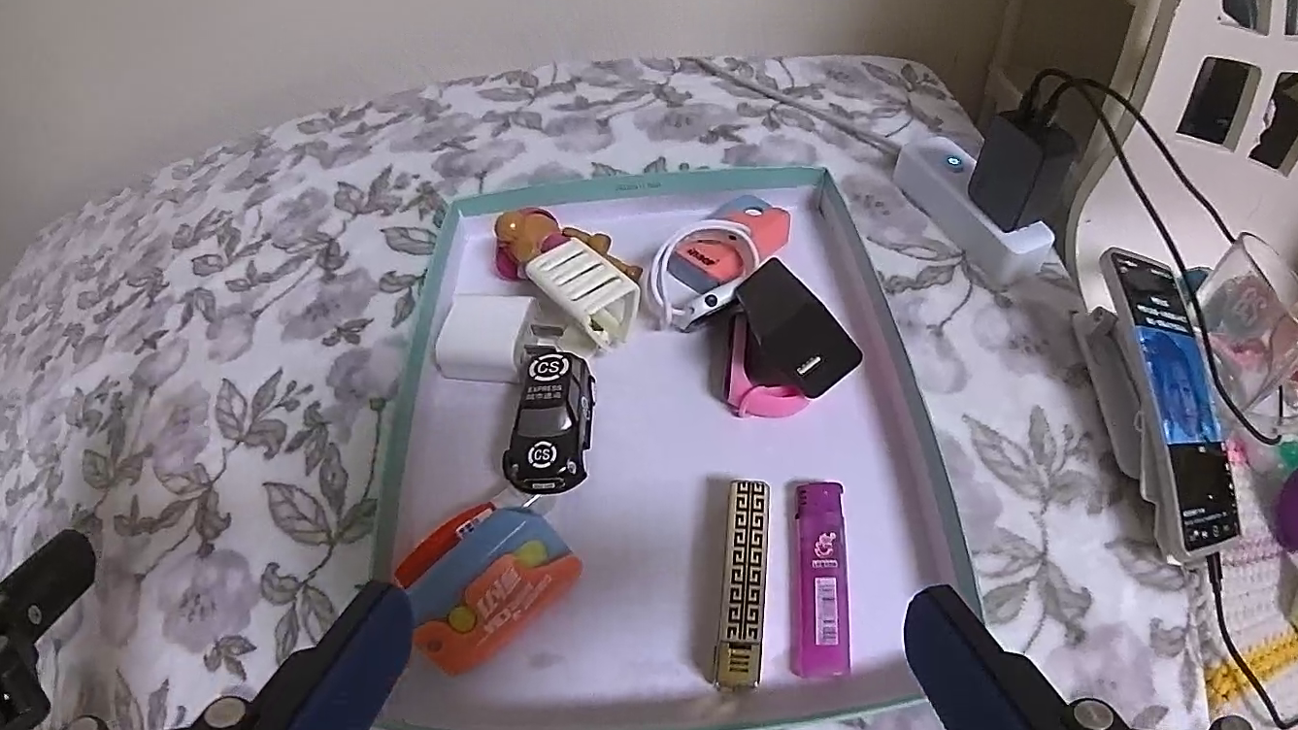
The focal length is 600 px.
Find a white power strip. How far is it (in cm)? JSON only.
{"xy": [948, 195], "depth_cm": 32.4}
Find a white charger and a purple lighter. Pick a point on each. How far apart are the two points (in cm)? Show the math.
White charger: pixel (485, 340), depth ~ 27.3 cm
Purple lighter: pixel (818, 580), depth ~ 21.8 cm
Offset in the image plane ~ 17.3 cm
Depth offset = 27.3 - 21.8 = 5.5 cm
Distance = sqrt(offset in the image plane**2 + depth offset**2) = sqrt(17.3**2 + 5.5**2) = 18.2 cm
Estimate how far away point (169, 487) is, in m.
0.272
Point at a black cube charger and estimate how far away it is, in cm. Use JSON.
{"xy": [799, 330], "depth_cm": 23.0}
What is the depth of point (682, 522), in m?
0.246
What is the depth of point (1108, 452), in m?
0.247
